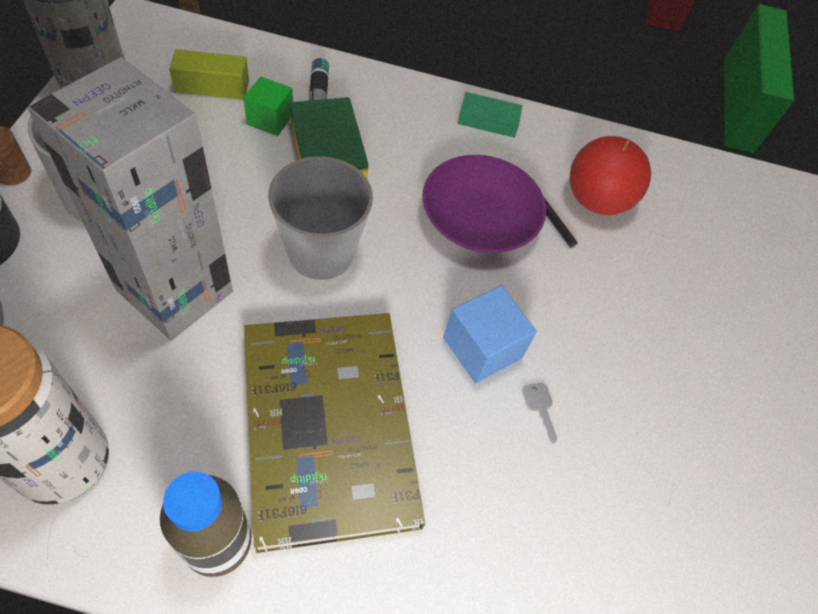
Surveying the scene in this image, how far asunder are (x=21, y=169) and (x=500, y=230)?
43.0 centimetres

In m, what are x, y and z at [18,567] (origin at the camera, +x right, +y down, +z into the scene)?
(-0.256, 0.171, 0.444)

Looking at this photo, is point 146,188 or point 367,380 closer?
point 146,188

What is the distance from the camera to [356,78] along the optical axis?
0.722 m

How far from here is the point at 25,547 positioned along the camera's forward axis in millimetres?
451

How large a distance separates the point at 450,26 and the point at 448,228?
1838 mm

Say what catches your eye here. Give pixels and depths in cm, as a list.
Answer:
- sponge (328, 131): 63.8 cm

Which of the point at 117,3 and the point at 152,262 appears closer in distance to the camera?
the point at 152,262

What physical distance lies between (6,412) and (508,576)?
33.3cm

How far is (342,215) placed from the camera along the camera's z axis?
593 mm

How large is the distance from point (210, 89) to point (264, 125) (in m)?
0.071

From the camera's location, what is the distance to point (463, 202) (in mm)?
643

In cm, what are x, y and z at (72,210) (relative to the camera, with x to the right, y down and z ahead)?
(-28.7, -8.3, 57.8)

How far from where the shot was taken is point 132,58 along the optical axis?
0.700m

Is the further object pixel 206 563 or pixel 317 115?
pixel 317 115

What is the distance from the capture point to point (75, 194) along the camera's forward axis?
1.456ft

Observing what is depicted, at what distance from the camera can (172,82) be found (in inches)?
26.31

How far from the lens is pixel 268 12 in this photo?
85.94 inches
